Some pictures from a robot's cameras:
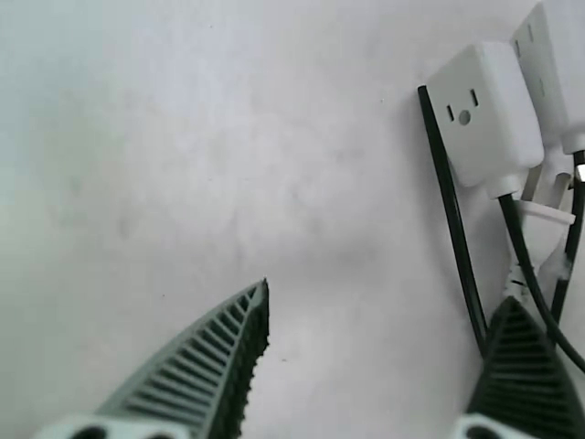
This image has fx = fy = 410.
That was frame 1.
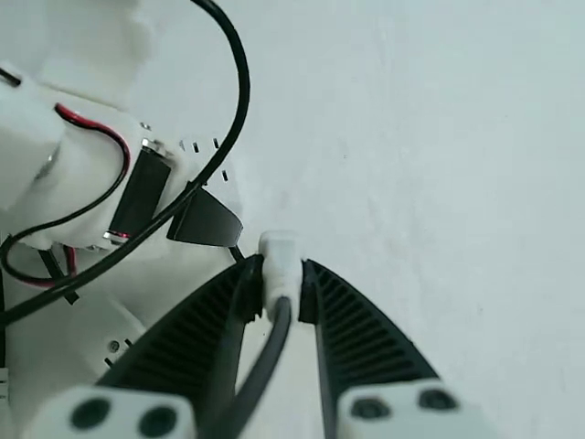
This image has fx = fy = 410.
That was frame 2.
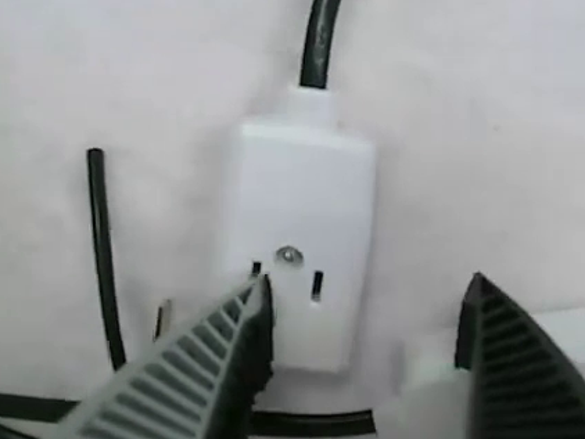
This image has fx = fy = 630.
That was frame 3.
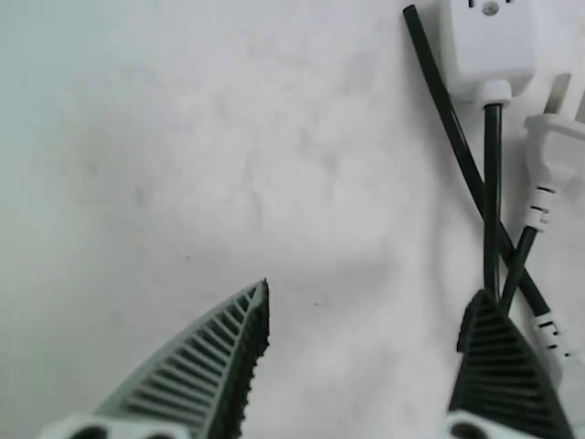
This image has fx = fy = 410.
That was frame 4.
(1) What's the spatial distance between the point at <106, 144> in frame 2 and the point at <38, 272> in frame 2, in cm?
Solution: 14.0 centimetres
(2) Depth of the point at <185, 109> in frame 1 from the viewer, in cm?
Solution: 16.5 centimetres
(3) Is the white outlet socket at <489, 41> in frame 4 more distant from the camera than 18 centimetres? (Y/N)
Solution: N
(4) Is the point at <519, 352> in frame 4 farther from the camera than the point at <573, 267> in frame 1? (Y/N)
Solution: N
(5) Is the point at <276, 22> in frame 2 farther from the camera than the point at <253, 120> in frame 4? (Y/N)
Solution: Y
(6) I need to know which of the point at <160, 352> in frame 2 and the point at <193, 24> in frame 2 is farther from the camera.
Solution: the point at <193, 24> in frame 2
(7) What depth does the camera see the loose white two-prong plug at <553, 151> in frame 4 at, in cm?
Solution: 13.0 centimetres
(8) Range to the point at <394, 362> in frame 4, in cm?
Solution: 14.3 centimetres
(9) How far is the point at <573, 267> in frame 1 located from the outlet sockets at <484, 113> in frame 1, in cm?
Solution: 6.7 centimetres
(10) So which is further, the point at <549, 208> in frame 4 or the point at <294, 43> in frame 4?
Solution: the point at <294, 43> in frame 4
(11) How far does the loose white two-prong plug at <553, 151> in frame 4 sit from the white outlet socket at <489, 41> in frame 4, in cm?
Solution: 3.9 centimetres
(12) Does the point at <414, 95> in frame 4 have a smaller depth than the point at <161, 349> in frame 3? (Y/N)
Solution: N
